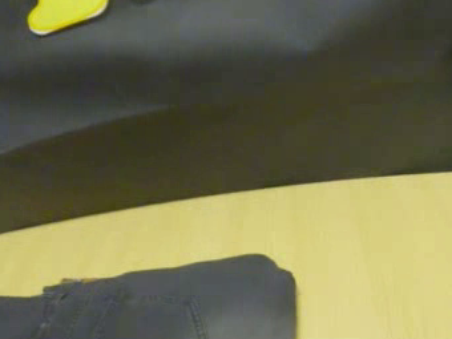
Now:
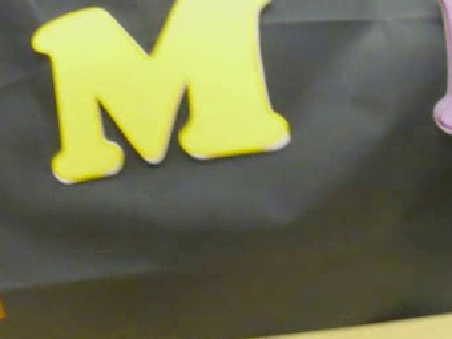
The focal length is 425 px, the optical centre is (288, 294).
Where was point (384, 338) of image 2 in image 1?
[424, 191]
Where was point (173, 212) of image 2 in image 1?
[171, 49]
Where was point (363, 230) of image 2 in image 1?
[400, 66]
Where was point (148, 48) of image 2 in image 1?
out of view
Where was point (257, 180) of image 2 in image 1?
[271, 7]
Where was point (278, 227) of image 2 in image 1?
[298, 60]
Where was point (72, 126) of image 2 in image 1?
out of view
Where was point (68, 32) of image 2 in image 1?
out of view
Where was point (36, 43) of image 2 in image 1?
out of view
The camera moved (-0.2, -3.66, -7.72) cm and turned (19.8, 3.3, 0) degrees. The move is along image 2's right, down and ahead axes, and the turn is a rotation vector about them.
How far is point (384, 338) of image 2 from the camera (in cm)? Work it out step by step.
Match in image 1: (424, 191)
Lens distortion: too large to triangulate
Depth ≈ 60.1 cm
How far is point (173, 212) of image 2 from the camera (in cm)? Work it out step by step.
Match in image 1: (171, 49)
Lens distortion: too large to triangulate
Depth ≈ 51.8 cm
